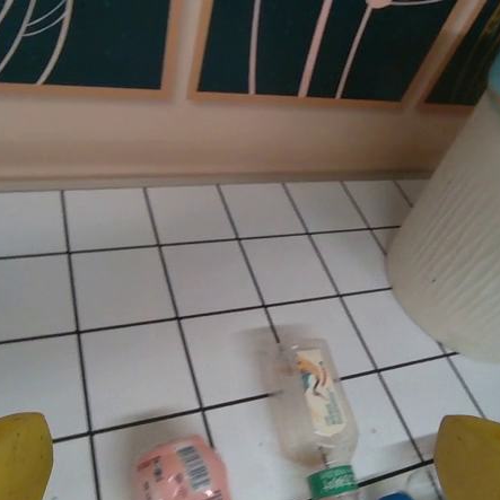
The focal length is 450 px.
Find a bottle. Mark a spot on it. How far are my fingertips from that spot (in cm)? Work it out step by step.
Where the fingertips would meet: at (243, 436), depth ~ 9.4 cm
Bottle: at (313, 414), depth ~ 37.3 cm
Ahead = object depth - fingertip depth = 37.3 - 9.4 = 27.9 cm
Right of the fingertips ~ 6.2 cm
Down from the fingertips ~ 8.4 cm
Straight-line distance = sqrt(ahead**2 + right**2 + down**2) = sqrt(27.9**2 + 6.2**2 + 8.4**2) = 29.8 cm
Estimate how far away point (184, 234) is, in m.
0.540
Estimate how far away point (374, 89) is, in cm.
61.0
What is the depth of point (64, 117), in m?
0.509
